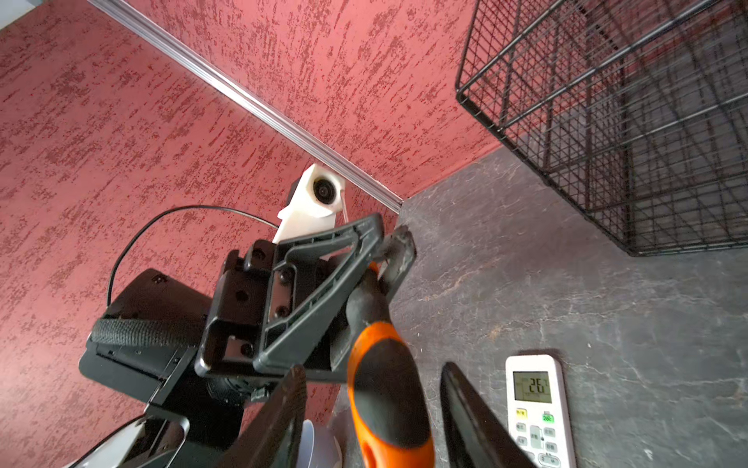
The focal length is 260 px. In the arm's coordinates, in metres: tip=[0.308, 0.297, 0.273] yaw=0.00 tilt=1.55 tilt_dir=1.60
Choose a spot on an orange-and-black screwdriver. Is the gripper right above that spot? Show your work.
Orange-and-black screwdriver: pixel (385, 390)
Going straight down, the gripper lands at: (366, 377)
Error right in the image: about 0.009 m
Error up in the image: about -0.008 m
Image right, in the arm's axes = (cos(yaw), sin(yaw)) = (cos(0.00), sin(0.00)) = (1.000, 0.000)
Image up, in the arm's axes = (-sin(yaw), cos(yaw)) = (0.000, 1.000)
Move = error right * image right + error up * image up = 0.009 * (1.000, 0.000) + (-0.008) * (0.000, 1.000) = (0.009, -0.008) m
Target = tip + move = (0.308, 0.297) + (0.009, -0.008) = (0.317, 0.289) m
Distance to move = sqrt(0.009^2 + (-0.008)^2) = 0.012 m
Lined up (within 0.02 m)? 0.012 < 0.02, so yes
